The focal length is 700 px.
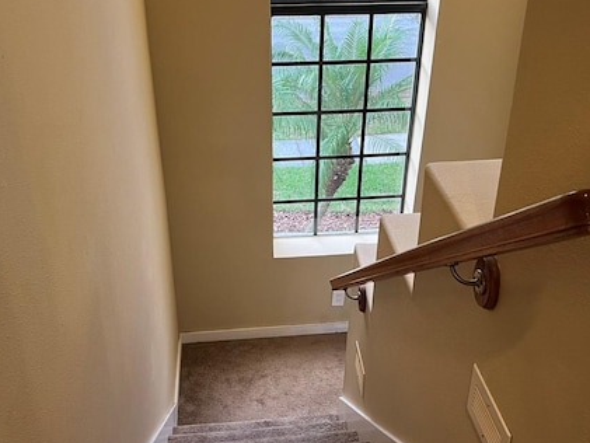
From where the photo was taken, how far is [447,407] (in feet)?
6.28

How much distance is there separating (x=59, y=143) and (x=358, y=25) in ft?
9.20

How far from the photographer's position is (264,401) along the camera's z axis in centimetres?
462

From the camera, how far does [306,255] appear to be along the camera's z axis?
4.76 metres

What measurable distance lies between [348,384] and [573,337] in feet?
8.45

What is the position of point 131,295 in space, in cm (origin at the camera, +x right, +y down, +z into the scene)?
(-65, 29, 279)

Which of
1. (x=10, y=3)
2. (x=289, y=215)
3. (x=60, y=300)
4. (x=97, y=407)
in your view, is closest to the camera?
(x=10, y=3)

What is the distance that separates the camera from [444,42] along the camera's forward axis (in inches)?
159

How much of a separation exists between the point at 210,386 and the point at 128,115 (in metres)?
2.41

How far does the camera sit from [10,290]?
4.45ft

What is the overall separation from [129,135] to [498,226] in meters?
1.99

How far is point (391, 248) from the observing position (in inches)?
97.0

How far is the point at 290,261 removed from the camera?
4778 mm

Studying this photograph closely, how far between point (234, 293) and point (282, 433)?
133 cm

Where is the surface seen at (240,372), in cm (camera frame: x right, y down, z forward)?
(-38, 104, 485)

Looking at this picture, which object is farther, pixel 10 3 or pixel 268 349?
pixel 268 349

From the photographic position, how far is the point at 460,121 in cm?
431

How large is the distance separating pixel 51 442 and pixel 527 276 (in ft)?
3.69

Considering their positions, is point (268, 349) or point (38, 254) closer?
point (38, 254)

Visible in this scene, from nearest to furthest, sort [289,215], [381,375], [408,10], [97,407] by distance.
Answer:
[97,407] < [381,375] < [408,10] < [289,215]

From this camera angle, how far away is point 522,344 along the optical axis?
55.2 inches

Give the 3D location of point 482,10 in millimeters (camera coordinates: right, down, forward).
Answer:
(1079, -1212, 3942)

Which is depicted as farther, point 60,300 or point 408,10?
point 408,10
